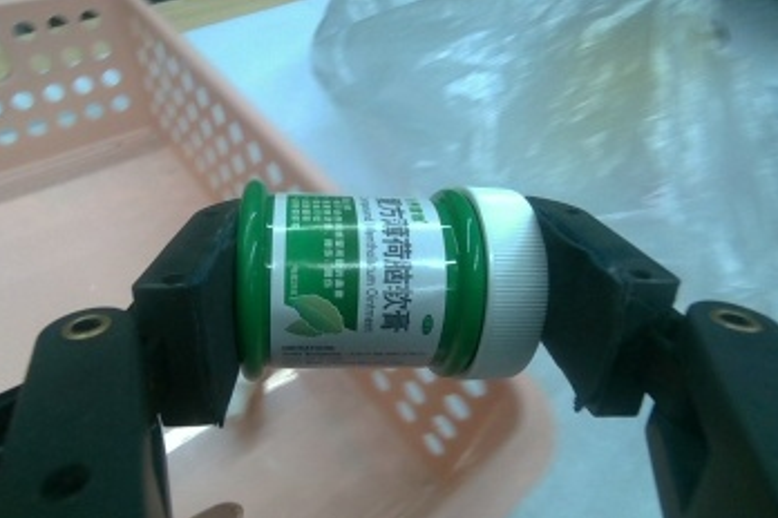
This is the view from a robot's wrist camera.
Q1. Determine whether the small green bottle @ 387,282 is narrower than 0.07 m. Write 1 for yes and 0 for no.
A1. 1

